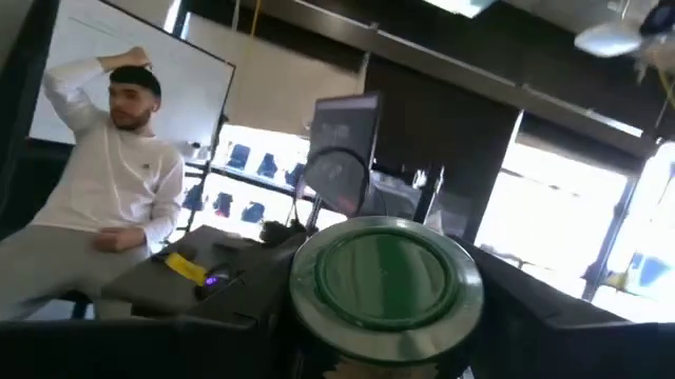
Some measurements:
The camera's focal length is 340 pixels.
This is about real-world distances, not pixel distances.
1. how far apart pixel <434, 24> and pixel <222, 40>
About 1.54 m
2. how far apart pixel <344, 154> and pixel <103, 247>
About 0.90 m
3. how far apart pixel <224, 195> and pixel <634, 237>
About 3.51 m
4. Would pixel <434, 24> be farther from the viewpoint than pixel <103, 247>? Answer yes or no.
Yes
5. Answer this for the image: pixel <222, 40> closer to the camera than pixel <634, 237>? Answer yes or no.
Yes
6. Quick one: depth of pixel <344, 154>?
About 0.90 m
